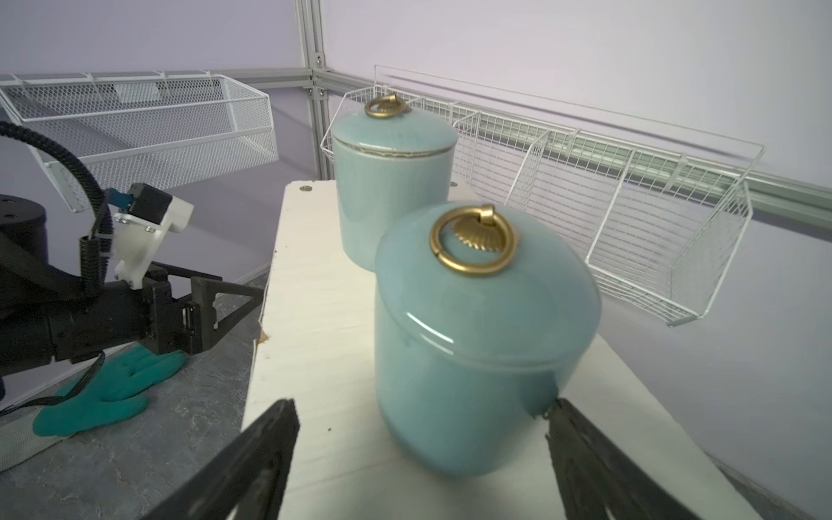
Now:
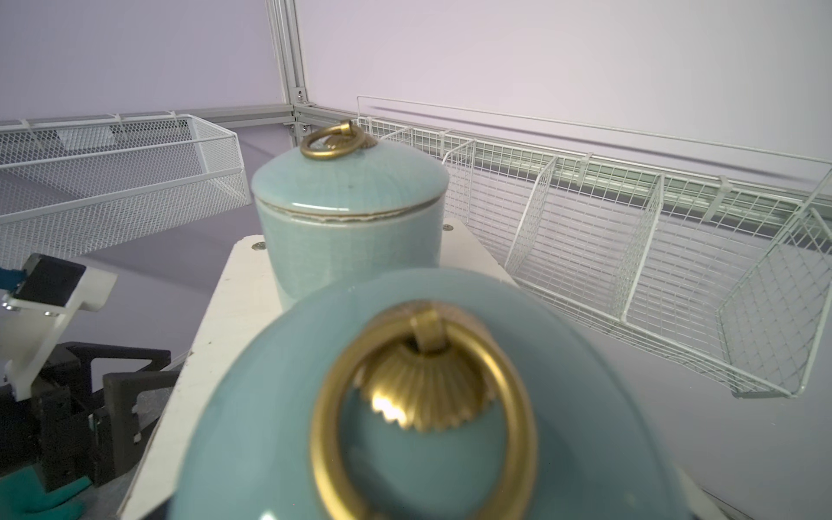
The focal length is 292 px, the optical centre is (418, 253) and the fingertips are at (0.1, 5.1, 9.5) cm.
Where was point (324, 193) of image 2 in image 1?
[384, 138]
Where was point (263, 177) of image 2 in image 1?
[341, 126]
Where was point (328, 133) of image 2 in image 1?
[381, 101]
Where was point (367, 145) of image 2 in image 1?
[406, 111]
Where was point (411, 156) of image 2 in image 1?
[433, 119]
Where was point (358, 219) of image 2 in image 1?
[404, 156]
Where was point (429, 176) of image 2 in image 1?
[445, 133]
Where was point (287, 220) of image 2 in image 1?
[360, 154]
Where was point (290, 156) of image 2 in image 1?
[358, 114]
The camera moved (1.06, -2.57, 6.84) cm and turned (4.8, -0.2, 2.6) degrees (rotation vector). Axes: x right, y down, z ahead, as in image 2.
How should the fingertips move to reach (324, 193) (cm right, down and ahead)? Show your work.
In image 1: (384, 138)
Lens distortion: small
Corrected for the turn = (384, 138) rotated by (-4.8, 0.2, -2.6) degrees = (381, 167)
Disparity in x = 381 - 324 = 57 px
Pixels from centre = 381 - 418 = -37 px
Depth = (focal length × move right - pixels from centre × move ahead) / disparity = (292 × 1.06 - (-37) × 6.84) / 57 = (309.52 - (-253.08)) / 57 = 562.6 / 57 = 9.9 cm
Right of the camera = (x - centre x) × depth / focal length = (324 - 418) × 9.9 / 292 = -3.2 cm
Down from the camera = (y - centre y) × depth / focal length = (193 - 253) × 9.9 / 292 = -2.0 cm
From the fingertips = (right, down, depth) - fingertips = (-3.2, -2.0, 9.9) - (0.1, 5.1, 9.5) = (-3.3, -7.1, 0.4) cm
Between the fingers? no
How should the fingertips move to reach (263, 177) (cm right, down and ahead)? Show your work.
In image 1: (341, 126)
Lens distortion: small
Corrected for the turn = (341, 126) rotated by (-4.8, 0.2, -2.6) degrees = (340, 158)
Disparity in x = 340 - 263 = 77 px
Pixels from centre = 340 - 418 = -78 px
Depth = (focal length × move right - pixels from centre × move ahead) / disparity = (292 × 1.06 - (-78) × 6.84) / 77 = (309.52 - (-533.52)) / 77 = 843.04 / 77 = 10.9 cm
Right of the camera ≈ -5.8 cm
Down from the camera ≈ -2.7 cm
From the fingertips = (right, down, depth) - fingertips = (-5.8, -2.7, 10.9) - (0.1, 5.1, 9.5) = (-5.9, -7.8, 1.4) cm
Between the fingers? no
